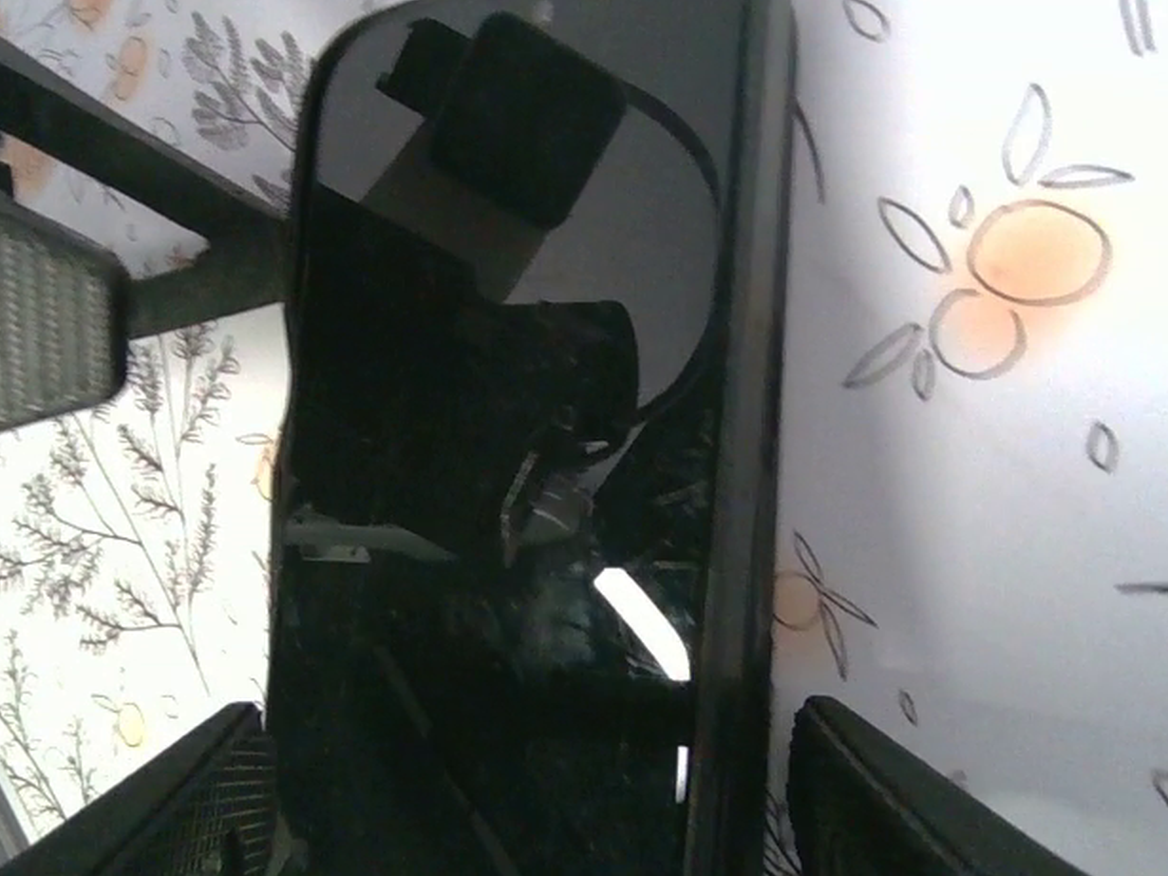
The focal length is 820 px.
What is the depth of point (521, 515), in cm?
9.5
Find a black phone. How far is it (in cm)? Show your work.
Position in the image: (528, 468)
Edge pixels: (284, 443), (776, 461)
Span in the image = sqrt((776 - 284)**2 + (461 - 443)**2) = 492 px
Real span ~ 6.2 cm
Distance = focal length * real span / span in the image = 820 * 6.2 / 492 = 10.3 cm
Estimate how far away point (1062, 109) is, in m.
0.086
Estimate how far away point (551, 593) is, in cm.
9.4
